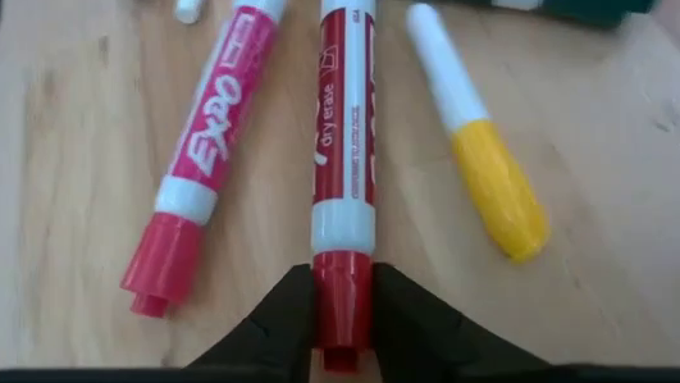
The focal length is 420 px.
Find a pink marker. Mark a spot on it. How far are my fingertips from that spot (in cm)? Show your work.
Where the fingertips would meet: pixel (344, 286), depth ≈ 11.0 cm
Pink marker: pixel (165, 259), depth ≈ 11.0 cm
Ahead = object depth − fingertip depth = 11.0 − 11.0 = 0.0 cm
Right of the fingertips ≈ -4.7 cm
Down from the fingertips ≈ -0.7 cm
Distance = √(ahead² + right² + down²) = √(0.0² + (-4.7)² + (-0.7)²) = 4.8 cm
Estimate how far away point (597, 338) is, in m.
0.092
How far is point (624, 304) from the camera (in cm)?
9.3
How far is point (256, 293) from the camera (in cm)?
11.3
